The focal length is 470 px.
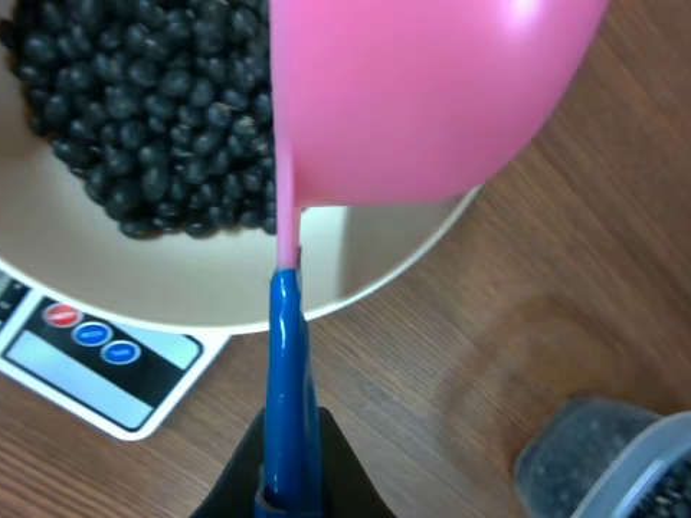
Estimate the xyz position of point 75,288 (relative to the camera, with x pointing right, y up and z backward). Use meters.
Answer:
(-0.069, -0.008, -0.113)

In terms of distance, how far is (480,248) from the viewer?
0.854 ft

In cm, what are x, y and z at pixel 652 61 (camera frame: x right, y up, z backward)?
(16.7, 10.8, -27.1)

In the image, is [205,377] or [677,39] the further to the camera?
[677,39]

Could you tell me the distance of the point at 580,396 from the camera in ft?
0.979

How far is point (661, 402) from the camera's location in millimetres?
319

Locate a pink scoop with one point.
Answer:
[416, 101]

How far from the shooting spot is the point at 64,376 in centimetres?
19.0

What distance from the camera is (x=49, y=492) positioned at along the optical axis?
21.4cm

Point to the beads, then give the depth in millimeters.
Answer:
(143, 101), 145 millimeters

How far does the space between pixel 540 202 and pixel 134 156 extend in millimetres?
211

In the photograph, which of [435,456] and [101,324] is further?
[435,456]

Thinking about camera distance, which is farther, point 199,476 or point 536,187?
point 536,187

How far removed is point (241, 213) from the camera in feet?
0.561

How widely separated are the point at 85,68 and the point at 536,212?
228 millimetres

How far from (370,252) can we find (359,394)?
132 millimetres

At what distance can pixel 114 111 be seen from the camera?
0.144 meters

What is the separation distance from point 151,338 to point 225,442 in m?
0.076

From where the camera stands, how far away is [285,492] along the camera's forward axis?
60 millimetres
